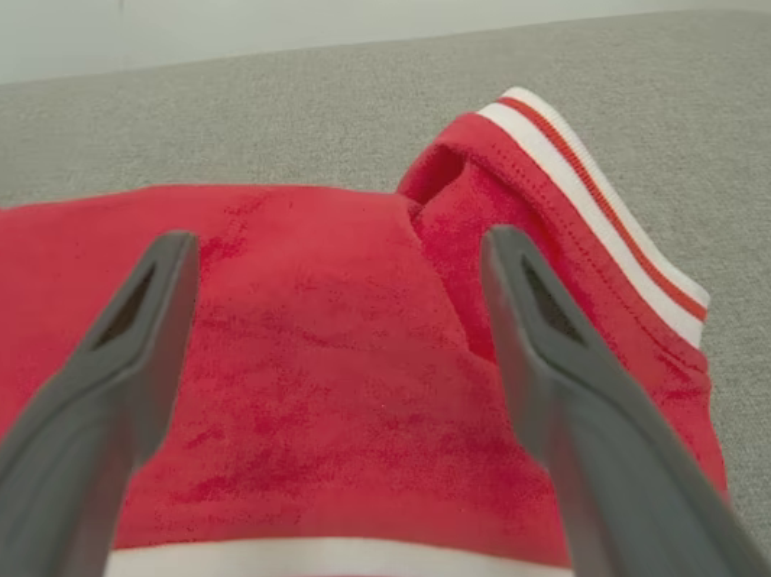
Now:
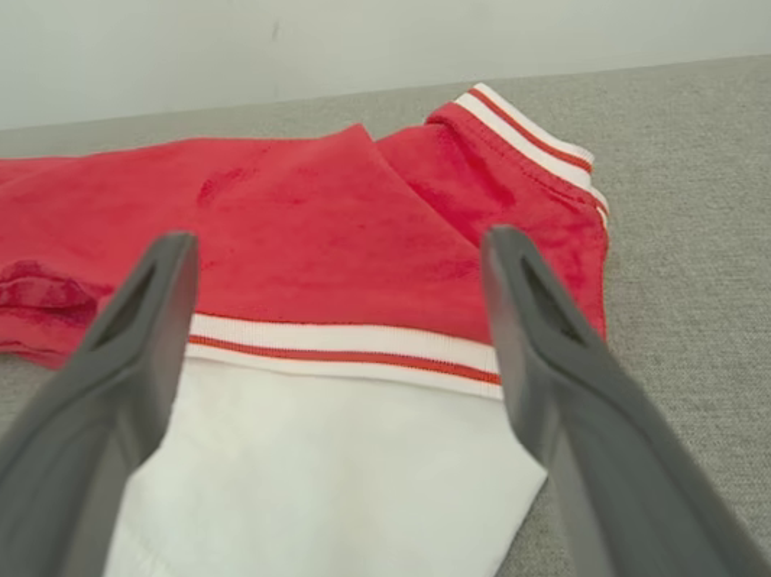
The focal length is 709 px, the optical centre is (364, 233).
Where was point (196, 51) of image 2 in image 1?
[34, 21]
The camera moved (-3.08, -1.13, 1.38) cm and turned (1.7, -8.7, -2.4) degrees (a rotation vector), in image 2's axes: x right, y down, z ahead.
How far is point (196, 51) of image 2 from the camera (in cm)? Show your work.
Match in image 1: (34, 21)
Lens distortion: small
Without the rotation = (34, 21) rotated by (-1.7, 8.7, 2.4) degrees = (167, 44)
Disparity in x = 167 − 196 = -29 px
Pixels from centre = 167 − 364 = -197 px
Depth = (focal length × move right − pixels from centre × move ahead) / disparity = (709 × (-3.08) − (-197) × 1.38) / (-29) = (-2183.72 − (-271.86)) / (-29) = -1911.86 / (-29) = 65.9 cm
